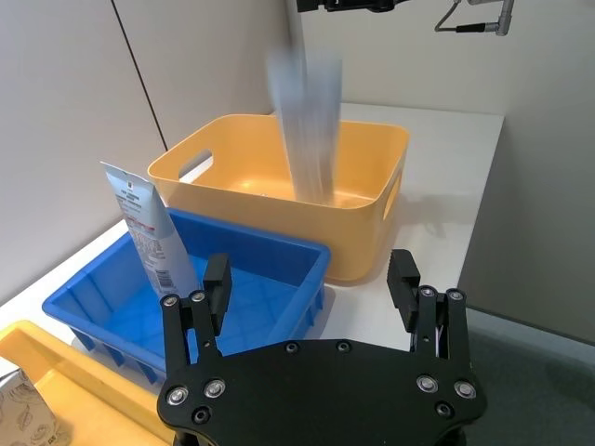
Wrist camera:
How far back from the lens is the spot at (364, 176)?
It's about 55.3 centimetres away.

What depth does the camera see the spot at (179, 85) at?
62.2 centimetres from the camera.

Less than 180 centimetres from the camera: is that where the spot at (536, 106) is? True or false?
True

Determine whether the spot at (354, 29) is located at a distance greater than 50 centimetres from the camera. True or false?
True

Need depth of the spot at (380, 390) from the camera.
About 10.8 centimetres from the camera.

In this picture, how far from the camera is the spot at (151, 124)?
About 58.5 centimetres.

